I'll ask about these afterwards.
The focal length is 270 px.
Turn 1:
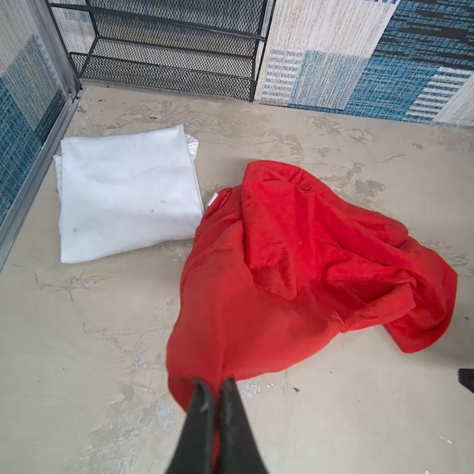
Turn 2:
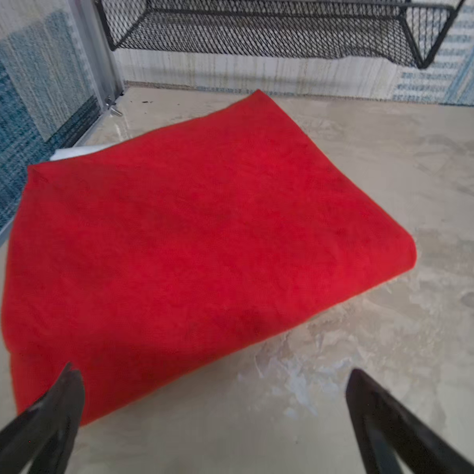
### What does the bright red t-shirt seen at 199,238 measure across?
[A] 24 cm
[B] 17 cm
A

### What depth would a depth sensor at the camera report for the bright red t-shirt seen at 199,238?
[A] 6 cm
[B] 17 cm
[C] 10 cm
B

